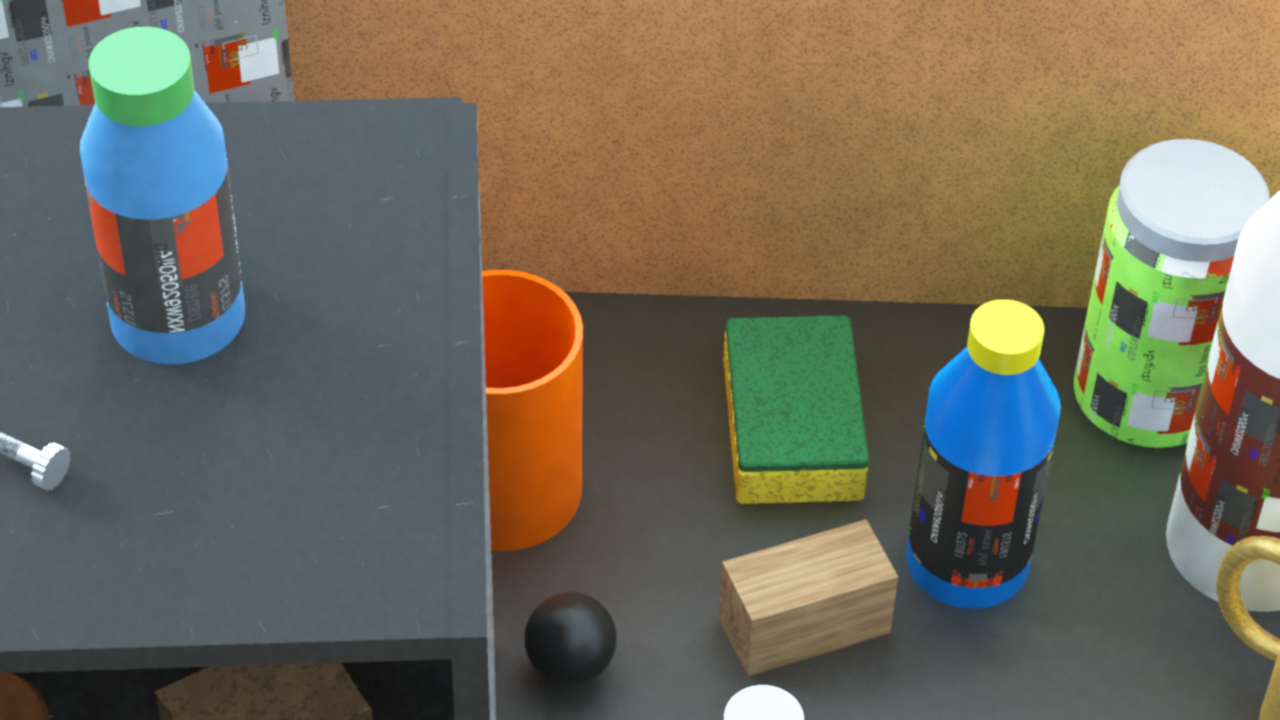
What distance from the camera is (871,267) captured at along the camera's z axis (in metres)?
1.37

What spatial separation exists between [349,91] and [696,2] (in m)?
0.17

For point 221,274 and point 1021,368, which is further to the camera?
point 1021,368

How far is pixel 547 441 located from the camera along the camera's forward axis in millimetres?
1238

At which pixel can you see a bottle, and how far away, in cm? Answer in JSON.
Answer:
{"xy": [984, 462], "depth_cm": 119.3}

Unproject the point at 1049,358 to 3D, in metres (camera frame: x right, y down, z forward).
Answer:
(0.196, -0.001, 1.368)

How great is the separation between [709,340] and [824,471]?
0.371 ft

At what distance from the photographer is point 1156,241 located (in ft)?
4.05

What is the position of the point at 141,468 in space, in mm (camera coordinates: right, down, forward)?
(-156, 34, 896)

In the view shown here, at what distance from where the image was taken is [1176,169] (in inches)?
49.40

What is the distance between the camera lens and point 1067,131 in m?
1.30

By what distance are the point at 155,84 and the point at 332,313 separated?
4.78 inches

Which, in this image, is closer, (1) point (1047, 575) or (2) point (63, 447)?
(2) point (63, 447)

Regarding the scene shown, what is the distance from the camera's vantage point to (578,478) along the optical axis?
1.29m

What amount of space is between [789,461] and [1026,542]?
113 millimetres

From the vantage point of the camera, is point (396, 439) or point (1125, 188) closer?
point (396, 439)

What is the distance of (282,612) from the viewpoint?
2.820ft

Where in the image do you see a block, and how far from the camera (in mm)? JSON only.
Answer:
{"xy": [807, 597], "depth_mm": 1220}

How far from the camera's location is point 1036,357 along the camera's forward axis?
1172 mm
